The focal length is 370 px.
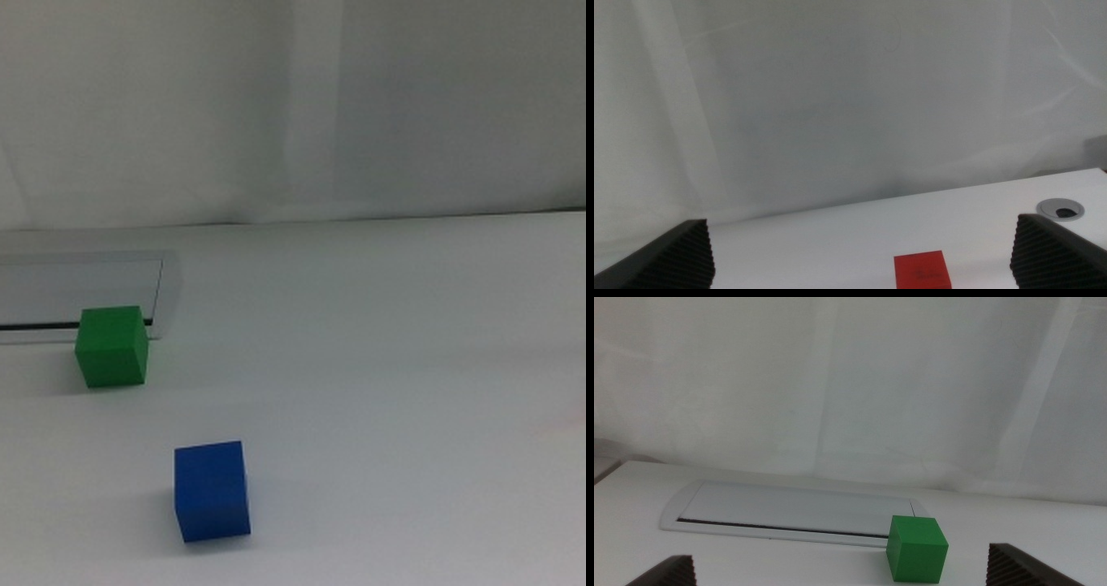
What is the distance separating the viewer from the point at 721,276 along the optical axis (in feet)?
1.673

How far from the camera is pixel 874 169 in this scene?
0.628 metres

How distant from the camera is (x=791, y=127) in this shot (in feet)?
1.951

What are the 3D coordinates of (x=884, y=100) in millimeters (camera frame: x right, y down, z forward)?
(54, -71, 585)

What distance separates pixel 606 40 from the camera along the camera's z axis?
54.8cm

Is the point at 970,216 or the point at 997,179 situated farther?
the point at 997,179

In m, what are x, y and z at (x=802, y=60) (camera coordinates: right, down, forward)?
(-0.072, -0.128, 0.560)

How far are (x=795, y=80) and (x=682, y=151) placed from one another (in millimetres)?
226

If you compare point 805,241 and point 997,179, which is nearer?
point 805,241

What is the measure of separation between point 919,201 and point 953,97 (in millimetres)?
175

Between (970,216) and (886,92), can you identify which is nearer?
(970,216)

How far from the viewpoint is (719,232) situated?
62.7cm

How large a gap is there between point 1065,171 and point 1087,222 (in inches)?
7.66

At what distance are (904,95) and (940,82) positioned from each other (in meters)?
0.059

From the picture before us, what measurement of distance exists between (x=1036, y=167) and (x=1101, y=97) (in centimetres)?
15.1

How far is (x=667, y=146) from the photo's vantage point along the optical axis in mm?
608

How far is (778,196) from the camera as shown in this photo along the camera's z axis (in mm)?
640

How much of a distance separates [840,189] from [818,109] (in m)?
0.149

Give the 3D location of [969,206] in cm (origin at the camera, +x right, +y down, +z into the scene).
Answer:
(18.0, 9.4, 55.7)

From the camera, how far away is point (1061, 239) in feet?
0.317

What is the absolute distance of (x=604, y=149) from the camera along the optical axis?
618 mm

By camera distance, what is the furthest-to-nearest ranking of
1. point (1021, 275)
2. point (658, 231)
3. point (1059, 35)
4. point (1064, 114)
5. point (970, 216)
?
point (658, 231) > point (1064, 114) > point (1059, 35) > point (970, 216) > point (1021, 275)

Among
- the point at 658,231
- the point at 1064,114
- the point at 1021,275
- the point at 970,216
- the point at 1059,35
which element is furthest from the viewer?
the point at 658,231
